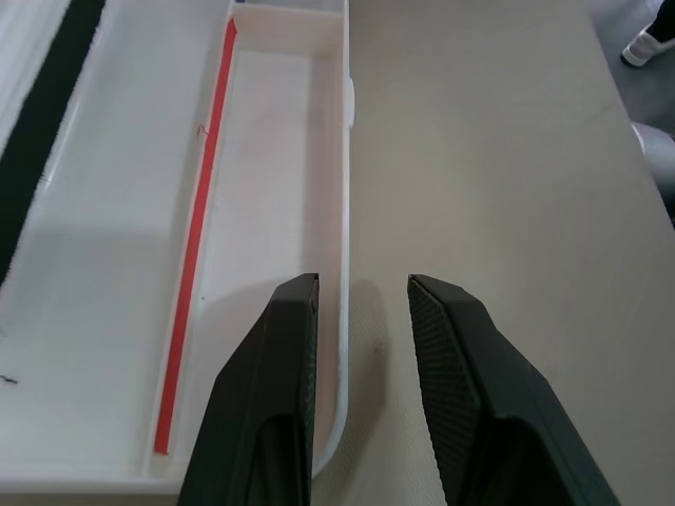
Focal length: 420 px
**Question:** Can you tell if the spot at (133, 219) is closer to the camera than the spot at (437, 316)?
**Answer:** Nope.

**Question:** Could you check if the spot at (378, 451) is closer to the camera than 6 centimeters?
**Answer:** Nope.

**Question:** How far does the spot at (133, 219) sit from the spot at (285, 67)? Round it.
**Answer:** 8 centimeters.

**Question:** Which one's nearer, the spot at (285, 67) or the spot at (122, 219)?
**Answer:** The spot at (122, 219).

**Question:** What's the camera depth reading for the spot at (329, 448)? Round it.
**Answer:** 10 centimeters.

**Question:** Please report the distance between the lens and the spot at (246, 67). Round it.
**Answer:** 15 centimeters.

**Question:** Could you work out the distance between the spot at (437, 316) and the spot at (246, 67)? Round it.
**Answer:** 12 centimeters.

